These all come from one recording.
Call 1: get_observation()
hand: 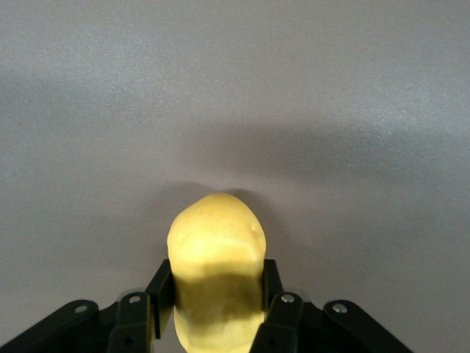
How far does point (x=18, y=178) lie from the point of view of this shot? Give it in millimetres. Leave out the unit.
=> 167
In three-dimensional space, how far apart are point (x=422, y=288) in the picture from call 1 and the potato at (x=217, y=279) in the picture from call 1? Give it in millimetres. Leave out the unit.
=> 137
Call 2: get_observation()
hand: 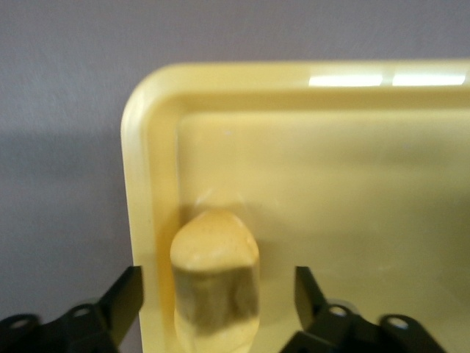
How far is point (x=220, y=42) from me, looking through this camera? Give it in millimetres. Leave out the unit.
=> 172
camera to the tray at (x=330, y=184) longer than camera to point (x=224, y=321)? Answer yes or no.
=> Yes
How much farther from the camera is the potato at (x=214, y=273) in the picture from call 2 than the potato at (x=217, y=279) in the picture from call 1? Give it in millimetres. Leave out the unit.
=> 28
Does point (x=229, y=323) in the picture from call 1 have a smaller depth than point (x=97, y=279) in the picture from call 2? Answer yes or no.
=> Yes
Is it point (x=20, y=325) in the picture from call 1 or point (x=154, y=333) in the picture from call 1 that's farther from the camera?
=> point (x=20, y=325) in the picture from call 1
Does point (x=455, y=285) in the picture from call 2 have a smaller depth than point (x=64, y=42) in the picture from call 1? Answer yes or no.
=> No
